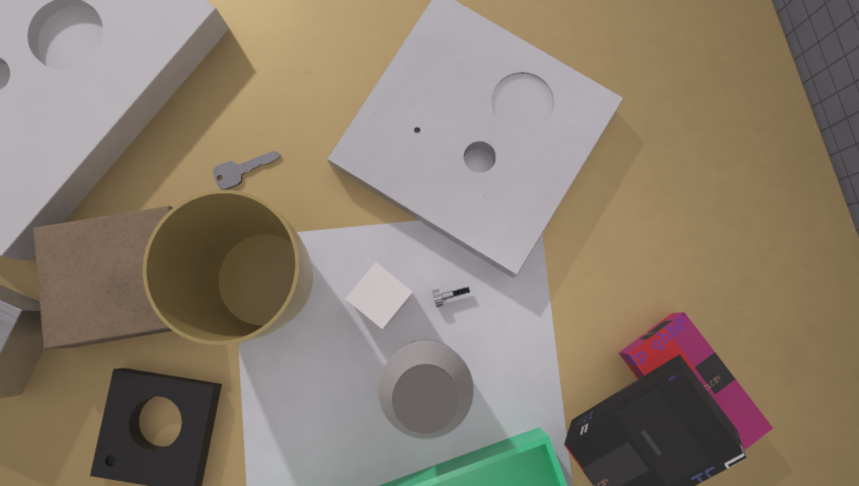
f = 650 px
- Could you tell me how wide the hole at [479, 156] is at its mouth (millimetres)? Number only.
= 22
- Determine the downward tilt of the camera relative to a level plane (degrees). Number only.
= 82
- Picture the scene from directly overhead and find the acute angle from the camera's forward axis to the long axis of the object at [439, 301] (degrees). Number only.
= 75
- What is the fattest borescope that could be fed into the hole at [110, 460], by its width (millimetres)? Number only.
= 7
